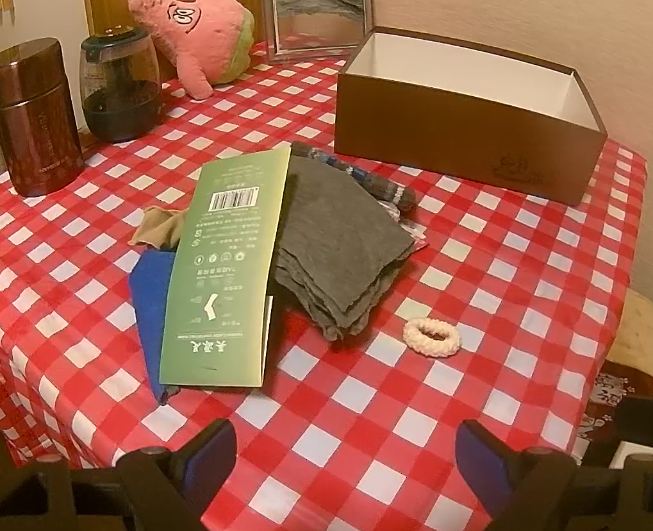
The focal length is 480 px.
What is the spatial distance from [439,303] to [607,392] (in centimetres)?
47.1

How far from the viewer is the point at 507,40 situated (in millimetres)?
767

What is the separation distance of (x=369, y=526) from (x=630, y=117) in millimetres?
793

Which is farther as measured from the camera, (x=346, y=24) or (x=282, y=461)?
(x=346, y=24)

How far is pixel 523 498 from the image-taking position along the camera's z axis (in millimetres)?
72

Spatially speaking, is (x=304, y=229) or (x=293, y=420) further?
(x=304, y=229)

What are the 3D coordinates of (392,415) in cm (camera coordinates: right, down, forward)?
(5.1, 11.6, 35.6)

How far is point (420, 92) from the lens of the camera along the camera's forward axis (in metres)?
0.536

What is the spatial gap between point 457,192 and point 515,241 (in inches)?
4.07

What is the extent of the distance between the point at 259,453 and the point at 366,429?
0.084 metres

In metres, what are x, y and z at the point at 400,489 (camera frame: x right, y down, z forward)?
(0.052, 0.158, 0.310)

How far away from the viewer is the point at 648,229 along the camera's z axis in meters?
0.786

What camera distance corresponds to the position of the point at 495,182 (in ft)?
1.940

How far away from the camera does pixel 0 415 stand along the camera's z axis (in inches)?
26.52

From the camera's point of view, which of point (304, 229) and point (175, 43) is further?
point (175, 43)

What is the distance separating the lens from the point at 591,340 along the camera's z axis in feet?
1.354

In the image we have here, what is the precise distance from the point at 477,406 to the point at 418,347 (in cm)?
7.1

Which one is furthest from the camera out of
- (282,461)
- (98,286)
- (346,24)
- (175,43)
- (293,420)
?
(346,24)

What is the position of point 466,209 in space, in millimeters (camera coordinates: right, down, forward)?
(168, -69, 556)

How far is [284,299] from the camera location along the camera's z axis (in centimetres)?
43.7

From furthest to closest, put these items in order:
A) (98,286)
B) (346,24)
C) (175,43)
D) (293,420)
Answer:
(346,24) > (175,43) > (98,286) > (293,420)

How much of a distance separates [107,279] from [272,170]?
201 mm

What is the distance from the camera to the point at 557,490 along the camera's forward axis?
2.88 inches
